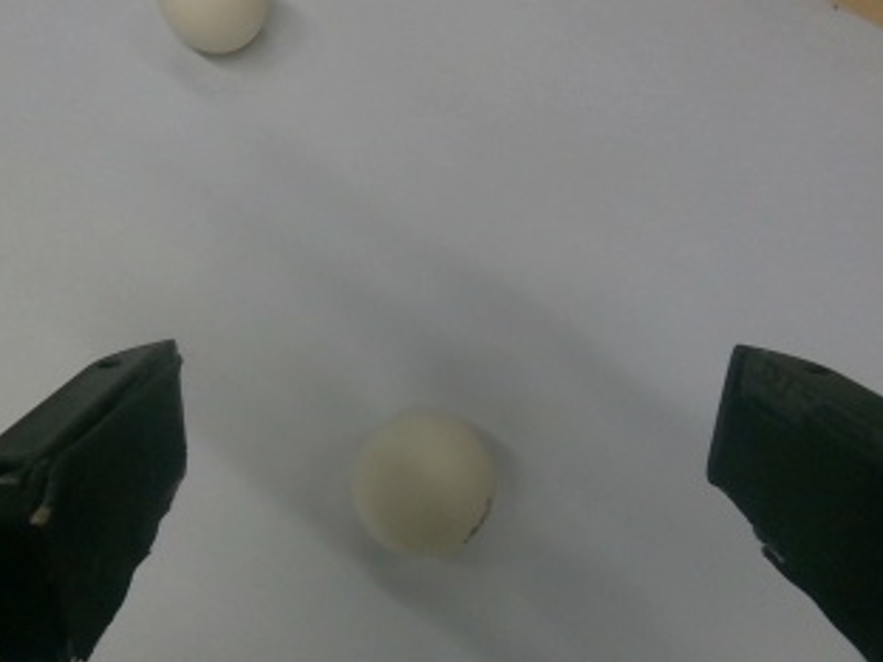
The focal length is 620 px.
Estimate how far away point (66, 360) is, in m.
0.200
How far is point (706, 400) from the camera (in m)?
0.208
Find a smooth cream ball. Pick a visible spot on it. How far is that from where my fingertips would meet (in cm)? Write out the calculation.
Where the fingertips would meet: pixel (432, 374), depth ≈ 11.2 cm
Smooth cream ball: pixel (423, 485), depth ≈ 15.8 cm
Ahead = object depth - fingertip depth = 15.8 - 11.2 = 4.6 cm
Right of the fingertips ≈ 0.1 cm
Down from the fingertips ≈ 3.1 cm
Total distance = √(ahead² + right² + down²) = √(4.6² + 0.1² + 3.1²) = 5.5 cm
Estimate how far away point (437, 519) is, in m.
0.158
